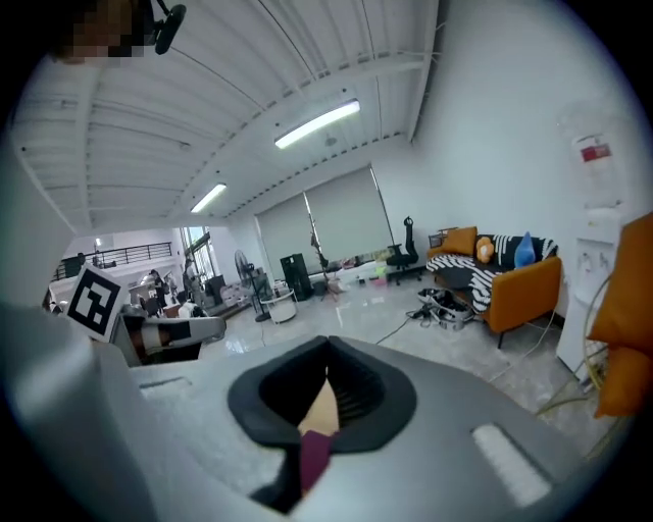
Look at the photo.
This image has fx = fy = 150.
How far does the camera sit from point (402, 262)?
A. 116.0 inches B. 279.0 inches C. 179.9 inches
A
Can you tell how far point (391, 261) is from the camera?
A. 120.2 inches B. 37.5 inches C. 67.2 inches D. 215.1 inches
A
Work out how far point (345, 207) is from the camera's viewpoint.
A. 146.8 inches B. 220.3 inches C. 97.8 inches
A
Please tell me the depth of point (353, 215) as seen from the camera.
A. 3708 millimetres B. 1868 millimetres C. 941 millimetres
A
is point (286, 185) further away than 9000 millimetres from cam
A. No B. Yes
A
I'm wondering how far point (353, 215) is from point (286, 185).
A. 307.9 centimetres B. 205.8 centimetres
B
